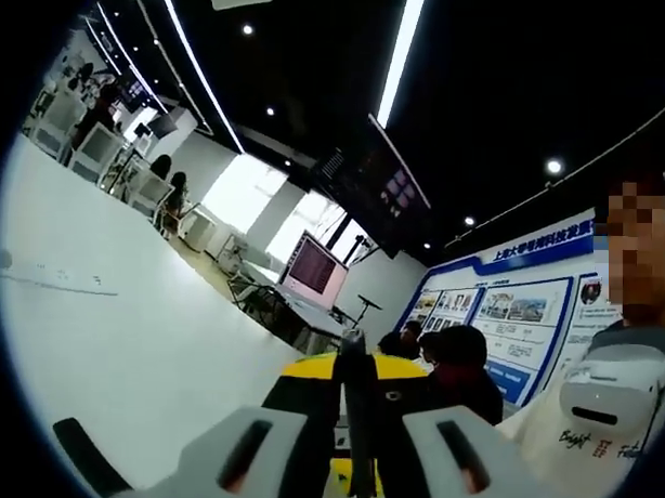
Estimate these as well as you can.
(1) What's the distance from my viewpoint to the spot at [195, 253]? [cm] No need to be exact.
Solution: 373 cm
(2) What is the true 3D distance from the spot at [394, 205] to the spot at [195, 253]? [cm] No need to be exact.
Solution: 397 cm
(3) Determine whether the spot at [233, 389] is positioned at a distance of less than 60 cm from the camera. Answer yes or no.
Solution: yes
